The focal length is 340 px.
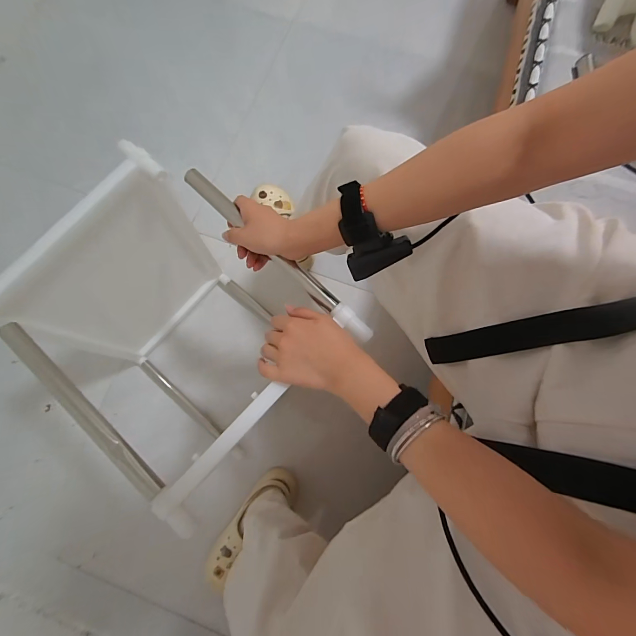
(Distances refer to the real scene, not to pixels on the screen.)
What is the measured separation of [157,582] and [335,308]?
68.9 centimetres

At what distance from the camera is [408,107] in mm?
1234

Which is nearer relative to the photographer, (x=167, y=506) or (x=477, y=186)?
(x=477, y=186)

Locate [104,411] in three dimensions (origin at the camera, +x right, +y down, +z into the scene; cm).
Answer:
(-48.3, 20.9, 74.5)

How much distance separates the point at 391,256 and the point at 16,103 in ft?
4.46

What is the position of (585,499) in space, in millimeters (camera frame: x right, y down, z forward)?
(207, 141, 289)

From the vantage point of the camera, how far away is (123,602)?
2.375 feet

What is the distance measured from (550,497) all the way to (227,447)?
0.27 metres

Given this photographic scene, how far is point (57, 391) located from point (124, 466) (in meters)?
0.12

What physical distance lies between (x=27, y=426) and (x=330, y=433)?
706 mm

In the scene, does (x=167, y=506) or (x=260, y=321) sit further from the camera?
(x=260, y=321)

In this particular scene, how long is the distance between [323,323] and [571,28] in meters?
0.68

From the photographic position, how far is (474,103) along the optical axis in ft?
4.04

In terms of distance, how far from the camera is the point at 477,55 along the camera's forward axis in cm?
116.5

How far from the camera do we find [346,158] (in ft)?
1.51

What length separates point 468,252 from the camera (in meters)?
0.40

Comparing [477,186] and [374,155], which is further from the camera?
[374,155]

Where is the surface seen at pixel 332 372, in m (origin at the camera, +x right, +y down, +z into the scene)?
(0.012, 0.054, 0.348)

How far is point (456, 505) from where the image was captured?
9.95 inches

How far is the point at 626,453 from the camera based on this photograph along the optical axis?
0.28 metres

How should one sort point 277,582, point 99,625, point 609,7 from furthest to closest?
point 99,625 > point 609,7 > point 277,582

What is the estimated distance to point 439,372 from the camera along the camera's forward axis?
1.439 ft

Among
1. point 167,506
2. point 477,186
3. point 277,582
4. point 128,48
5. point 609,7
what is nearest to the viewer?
point 477,186
